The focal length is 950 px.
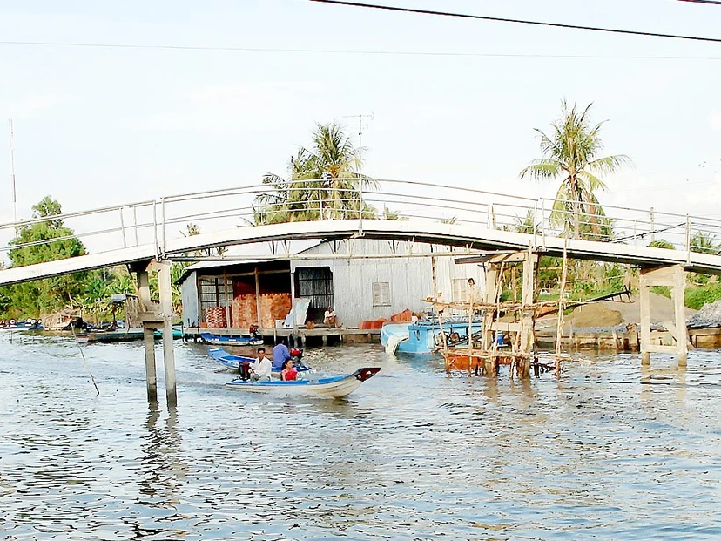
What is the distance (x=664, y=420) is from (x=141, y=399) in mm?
15212

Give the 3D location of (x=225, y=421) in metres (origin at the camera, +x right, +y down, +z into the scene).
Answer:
(-3.29, 3.69, 23.24)

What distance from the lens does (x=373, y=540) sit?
1268cm

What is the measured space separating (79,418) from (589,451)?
13671mm

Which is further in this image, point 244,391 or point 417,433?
point 244,391

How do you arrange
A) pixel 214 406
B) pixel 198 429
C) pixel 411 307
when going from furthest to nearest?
pixel 411 307 → pixel 214 406 → pixel 198 429

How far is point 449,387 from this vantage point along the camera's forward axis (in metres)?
29.2

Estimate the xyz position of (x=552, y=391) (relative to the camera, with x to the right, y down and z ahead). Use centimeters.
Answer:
(551, 347, 2735)

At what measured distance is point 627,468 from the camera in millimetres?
16570

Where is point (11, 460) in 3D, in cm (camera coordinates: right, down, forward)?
(-696, 379, 1887)

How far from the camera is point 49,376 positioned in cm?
3847

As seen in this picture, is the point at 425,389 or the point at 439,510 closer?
the point at 439,510

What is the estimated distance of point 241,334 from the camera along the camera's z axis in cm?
4885

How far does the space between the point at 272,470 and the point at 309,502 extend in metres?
2.40

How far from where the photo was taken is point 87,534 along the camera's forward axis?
524 inches

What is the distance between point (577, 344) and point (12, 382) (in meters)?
23.9

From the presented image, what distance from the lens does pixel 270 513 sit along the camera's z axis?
46.3 ft

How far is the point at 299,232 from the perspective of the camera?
25.4 meters

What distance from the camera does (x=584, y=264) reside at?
54851 mm

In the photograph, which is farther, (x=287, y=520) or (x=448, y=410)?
(x=448, y=410)

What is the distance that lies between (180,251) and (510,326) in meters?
10.9

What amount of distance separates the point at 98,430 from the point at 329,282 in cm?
2739

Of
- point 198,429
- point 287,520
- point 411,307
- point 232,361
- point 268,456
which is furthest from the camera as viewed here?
point 411,307
